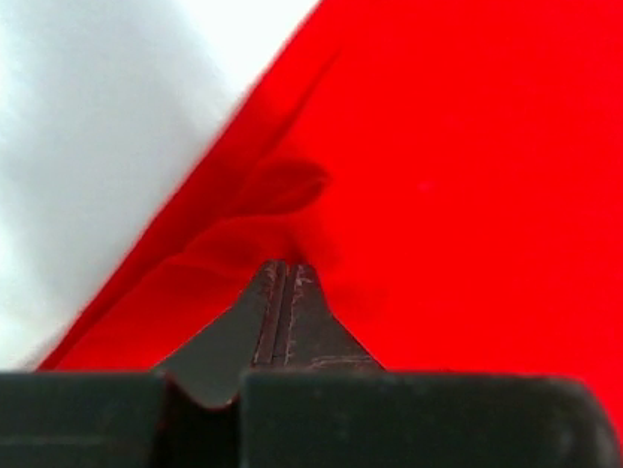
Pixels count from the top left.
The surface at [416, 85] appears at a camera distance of 15.5 cm.
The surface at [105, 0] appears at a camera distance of 13.6 cm.
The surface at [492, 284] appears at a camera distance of 18.2 cm.
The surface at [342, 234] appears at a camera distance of 16.9 cm.
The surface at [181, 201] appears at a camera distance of 16.5 cm.
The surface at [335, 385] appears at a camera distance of 3.5 cm.
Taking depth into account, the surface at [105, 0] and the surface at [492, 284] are 13.5 cm apart.
